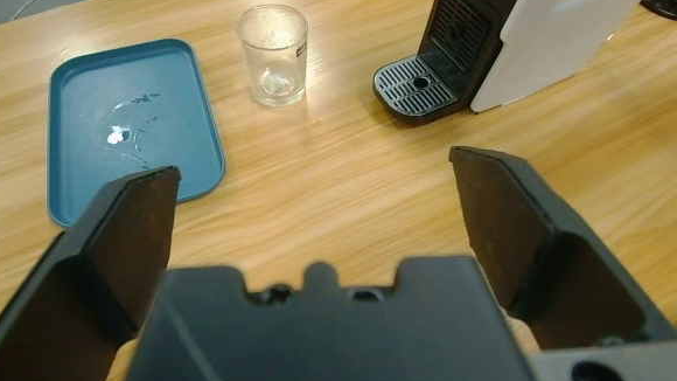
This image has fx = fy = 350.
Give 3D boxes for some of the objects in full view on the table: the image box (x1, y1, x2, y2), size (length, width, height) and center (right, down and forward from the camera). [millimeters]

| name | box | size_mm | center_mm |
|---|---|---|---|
| clear glass cup | [237, 5, 308, 106] | [72, 71, 80] | [-69, -146, 385] |

